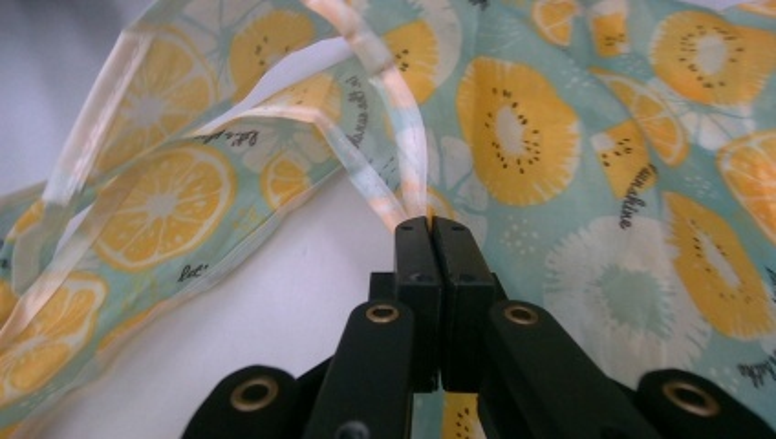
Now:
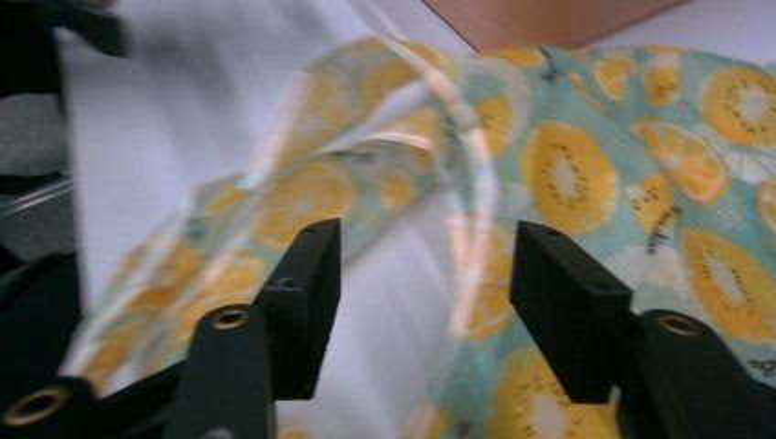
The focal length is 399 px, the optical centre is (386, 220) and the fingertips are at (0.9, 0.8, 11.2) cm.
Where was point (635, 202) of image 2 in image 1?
[604, 156]
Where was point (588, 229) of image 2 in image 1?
[544, 198]
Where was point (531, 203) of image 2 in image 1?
[472, 168]
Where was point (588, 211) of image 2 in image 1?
[543, 174]
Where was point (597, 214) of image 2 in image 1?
[555, 177]
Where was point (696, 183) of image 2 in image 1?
[658, 145]
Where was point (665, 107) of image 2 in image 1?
[615, 59]
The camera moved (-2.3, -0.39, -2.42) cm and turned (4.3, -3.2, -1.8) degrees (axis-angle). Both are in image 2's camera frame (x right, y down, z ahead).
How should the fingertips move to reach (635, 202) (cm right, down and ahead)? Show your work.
In image 1: (604, 156)
Lens distortion: small, but the shift is too small to rely on once the turn is undone
Depth by eye ≈ 16.7 cm
Right of the camera ≈ 10.6 cm
Down from the camera ≈ -0.8 cm
From the fingertips = (right, down, depth) − fingertips = (10.6, -0.8, 16.7) − (0.9, 0.8, 11.2) = (9.7, -1.6, 5.5) cm
Is that point where the fingertips would close? no
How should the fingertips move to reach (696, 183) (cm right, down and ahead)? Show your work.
In image 1: (658, 145)
Lens distortion: small
Without the rotation = (658, 145) rotated by (-4.3, 3.2, 1.8) degrees = (691, 182)
Disparity in x = 691 − 696 = -5 px, too small to triangulate
Depth by eye ≈ 17.0 cm
Right of the camera ≈ 13.4 cm
Down from the camera ≈ -1.6 cm
From the fingertips = (right, down, depth) − fingertips = (13.4, -1.6, 17.0) − (0.9, 0.8, 11.2) = (12.5, -2.4, 5.8) cm
Is that point where the fingertips would close? no
